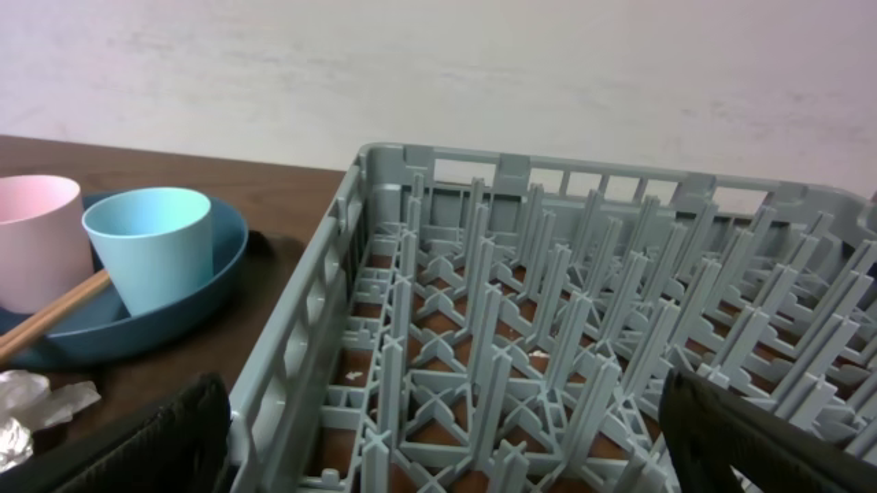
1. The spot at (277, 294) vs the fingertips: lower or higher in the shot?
The spot at (277, 294) is higher in the shot.
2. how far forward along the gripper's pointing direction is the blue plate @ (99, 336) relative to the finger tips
Approx. 14.2 centimetres.
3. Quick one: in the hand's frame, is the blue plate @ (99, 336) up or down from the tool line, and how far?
The up/down offset of the blue plate @ (99, 336) from the tool axis, in the gripper's own frame, is 8.7 centimetres down.
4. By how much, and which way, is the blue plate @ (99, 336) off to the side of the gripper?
20.0 centimetres left to line up with the blue plate @ (99, 336).
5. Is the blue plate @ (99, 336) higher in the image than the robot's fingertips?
Yes.
